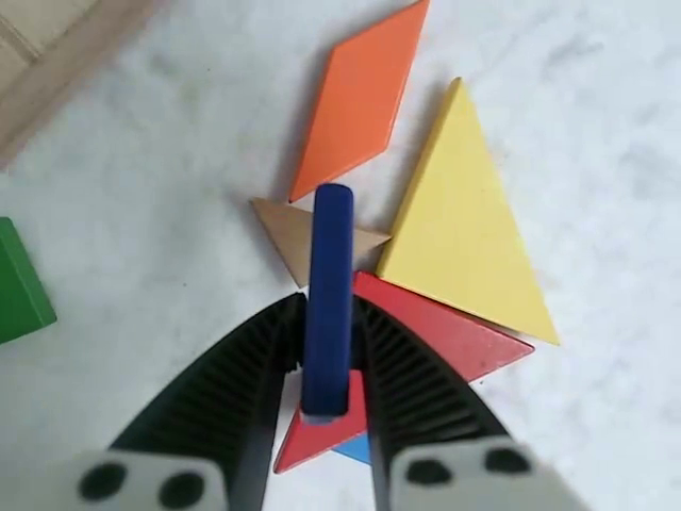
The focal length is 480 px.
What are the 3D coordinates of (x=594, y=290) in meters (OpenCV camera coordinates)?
(0.084, 0.012, 0.168)

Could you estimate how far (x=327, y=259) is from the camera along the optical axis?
0.110m

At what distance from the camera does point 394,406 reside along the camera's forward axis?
0.294ft

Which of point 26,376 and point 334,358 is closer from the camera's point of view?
point 334,358

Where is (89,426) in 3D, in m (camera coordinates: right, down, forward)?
(-0.084, 0.054, 0.154)

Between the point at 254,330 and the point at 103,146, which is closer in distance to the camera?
the point at 254,330

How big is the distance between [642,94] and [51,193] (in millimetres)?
195

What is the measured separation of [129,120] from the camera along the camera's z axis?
146mm

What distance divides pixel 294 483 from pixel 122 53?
147mm

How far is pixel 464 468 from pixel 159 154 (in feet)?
0.409

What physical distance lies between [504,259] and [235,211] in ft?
0.288

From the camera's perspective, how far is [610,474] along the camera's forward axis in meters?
0.175

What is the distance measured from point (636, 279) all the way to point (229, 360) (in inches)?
5.69

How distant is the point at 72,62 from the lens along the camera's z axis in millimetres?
143

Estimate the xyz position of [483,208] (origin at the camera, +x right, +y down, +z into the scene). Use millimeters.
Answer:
(42, -15, 154)

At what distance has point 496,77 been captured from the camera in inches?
6.23

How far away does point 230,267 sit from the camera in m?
0.154

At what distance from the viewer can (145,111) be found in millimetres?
147

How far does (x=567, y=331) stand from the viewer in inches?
6.64
